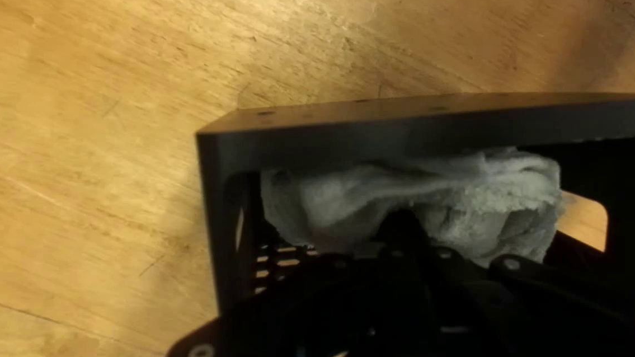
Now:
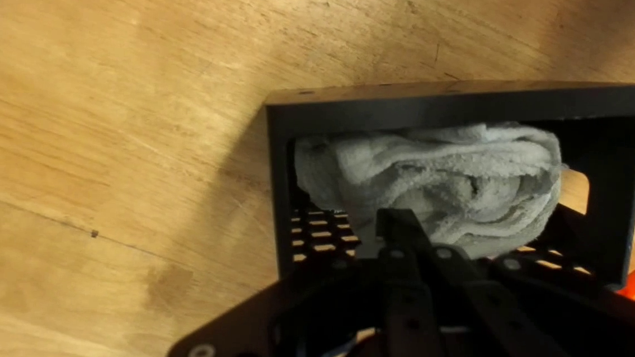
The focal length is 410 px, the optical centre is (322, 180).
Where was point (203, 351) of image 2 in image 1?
on the gripper
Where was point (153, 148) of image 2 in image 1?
[49, 198]
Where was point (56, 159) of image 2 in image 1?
out of view
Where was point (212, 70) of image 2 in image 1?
[120, 110]
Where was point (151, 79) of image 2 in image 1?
[46, 119]
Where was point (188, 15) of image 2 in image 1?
[90, 48]
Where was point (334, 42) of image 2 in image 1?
[263, 81]
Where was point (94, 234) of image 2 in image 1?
out of view
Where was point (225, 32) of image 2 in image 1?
[135, 68]
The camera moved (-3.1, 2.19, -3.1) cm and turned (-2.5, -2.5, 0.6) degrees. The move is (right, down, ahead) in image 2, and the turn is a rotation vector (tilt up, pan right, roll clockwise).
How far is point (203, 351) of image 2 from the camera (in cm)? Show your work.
In image 1: it moves with the camera, so can't triangulate
Estimated depth ≈ 8.6 cm
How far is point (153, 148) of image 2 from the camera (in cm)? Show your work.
In image 1: (49, 198)
Lens distortion: small
Corrected for the turn = (49, 198) rotated by (2.5, 2.5, -0.6) degrees = (74, 183)
Parallax in x = 74 - 153 = -79 px
Pixels from centre = 74 - 322 = -248 px
Depth = (focal length · move right - pixels from centre · move ahead) / parallax = (410 · (-3.1) - (-248) · (-3.1)) / (-79) = (-1271 - 768.8) / (-79) = -2039.8 / (-79) = 25.8 cm
